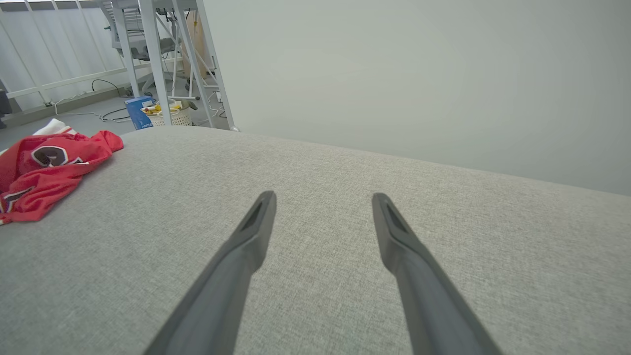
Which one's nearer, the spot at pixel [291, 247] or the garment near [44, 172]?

The spot at pixel [291, 247].

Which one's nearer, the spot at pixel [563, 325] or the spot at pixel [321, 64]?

The spot at pixel [563, 325].

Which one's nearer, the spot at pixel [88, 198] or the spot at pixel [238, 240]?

The spot at pixel [238, 240].

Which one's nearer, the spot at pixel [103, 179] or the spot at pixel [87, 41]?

The spot at pixel [103, 179].

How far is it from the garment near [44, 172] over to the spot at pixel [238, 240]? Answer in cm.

33.6 cm.

